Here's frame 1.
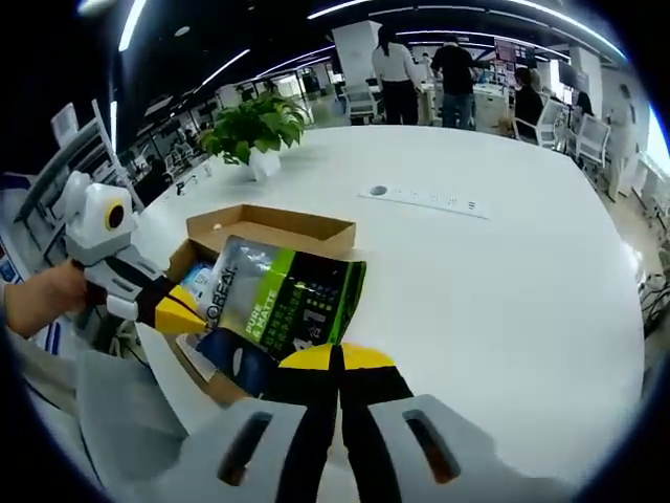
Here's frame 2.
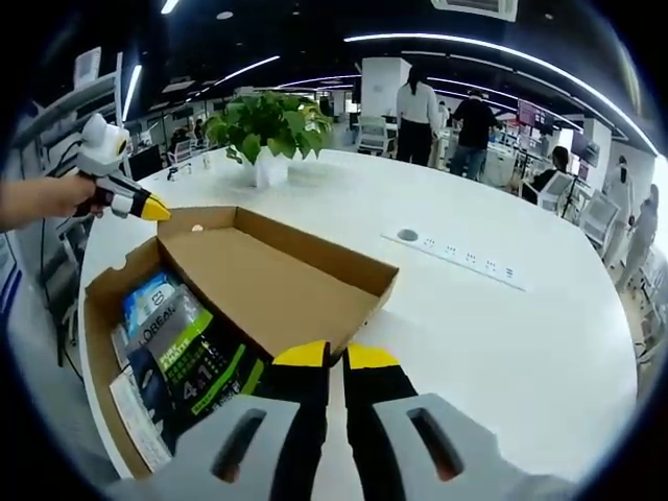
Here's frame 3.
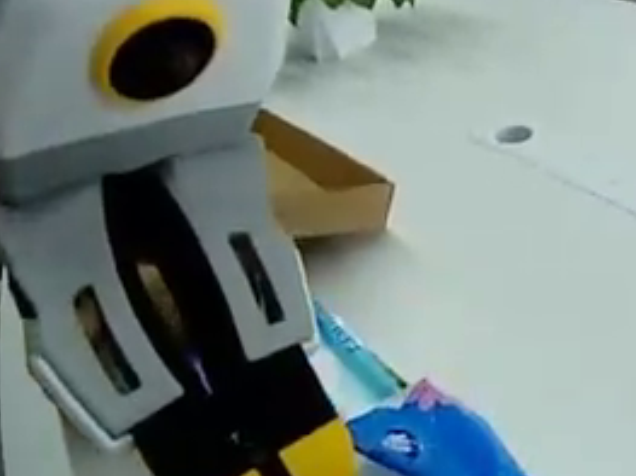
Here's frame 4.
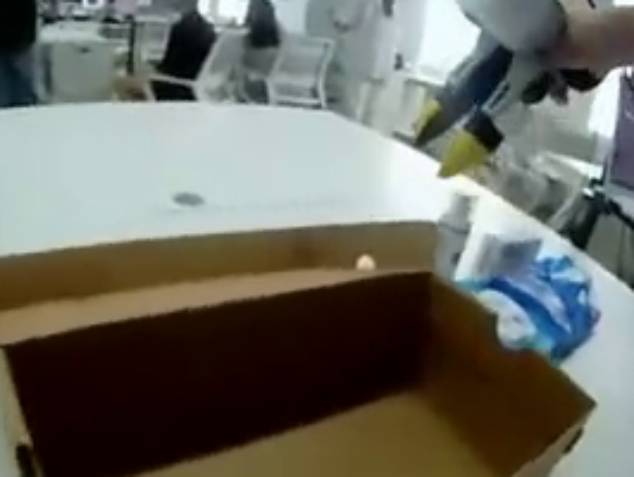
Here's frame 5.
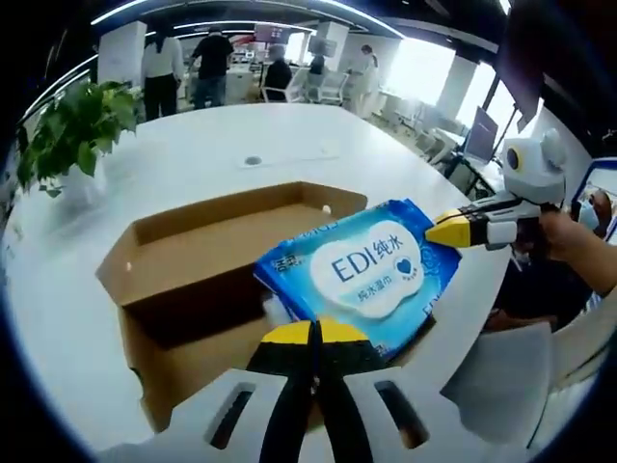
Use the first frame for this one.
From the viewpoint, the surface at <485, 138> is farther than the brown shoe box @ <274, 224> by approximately 18.1 cm.
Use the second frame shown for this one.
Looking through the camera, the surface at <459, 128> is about 201.7 cm away.
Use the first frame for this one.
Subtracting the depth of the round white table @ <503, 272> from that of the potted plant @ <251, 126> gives 30.3 cm.
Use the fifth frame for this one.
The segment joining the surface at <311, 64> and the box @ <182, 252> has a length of 352.4 cm.
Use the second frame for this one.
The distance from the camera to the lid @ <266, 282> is 21.5 cm.
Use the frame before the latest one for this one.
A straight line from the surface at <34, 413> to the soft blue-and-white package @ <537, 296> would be 48.8 cm long.
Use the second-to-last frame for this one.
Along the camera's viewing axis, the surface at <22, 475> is 13.6 cm out.
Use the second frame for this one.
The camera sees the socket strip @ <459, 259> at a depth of 33.9 cm.
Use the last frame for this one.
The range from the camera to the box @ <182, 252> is 21.7 cm.
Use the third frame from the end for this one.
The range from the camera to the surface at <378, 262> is 40.4 cm.
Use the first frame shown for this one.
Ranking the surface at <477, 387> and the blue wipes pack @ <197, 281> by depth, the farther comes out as the blue wipes pack @ <197, 281>.
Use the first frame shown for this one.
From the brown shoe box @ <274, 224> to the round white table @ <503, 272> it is 42.6 cm.
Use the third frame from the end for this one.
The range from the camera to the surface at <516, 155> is 46.4 cm.
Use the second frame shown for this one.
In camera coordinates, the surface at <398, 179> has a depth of 68.1 cm.
